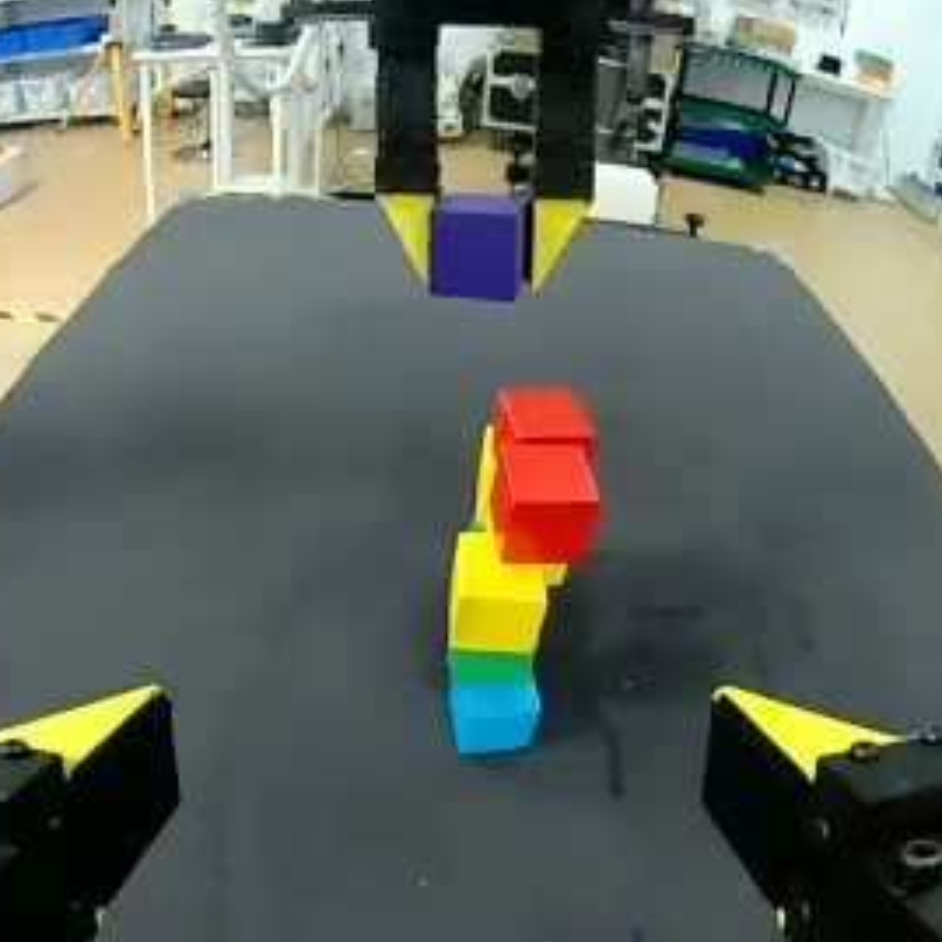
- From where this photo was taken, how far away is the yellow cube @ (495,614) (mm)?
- 247 millimetres
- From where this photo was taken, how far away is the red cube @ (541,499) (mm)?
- 237 millimetres
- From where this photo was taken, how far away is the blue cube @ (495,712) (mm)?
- 270 millimetres
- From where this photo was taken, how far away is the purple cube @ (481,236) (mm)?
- 237 millimetres
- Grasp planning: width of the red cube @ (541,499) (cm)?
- 3.3 centimetres
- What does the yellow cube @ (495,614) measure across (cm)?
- 3.1 centimetres
